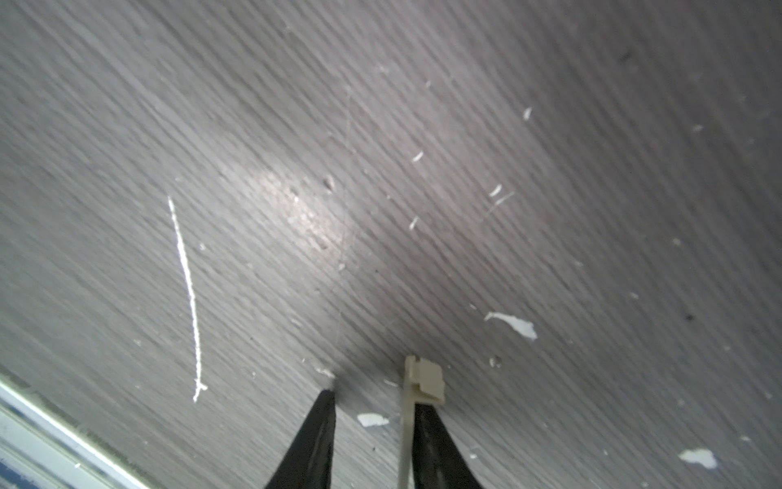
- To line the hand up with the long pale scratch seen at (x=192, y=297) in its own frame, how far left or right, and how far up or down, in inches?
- Left 2.4 inches; up 1.2 inches.
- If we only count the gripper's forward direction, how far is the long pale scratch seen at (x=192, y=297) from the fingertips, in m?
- 0.016 metres.
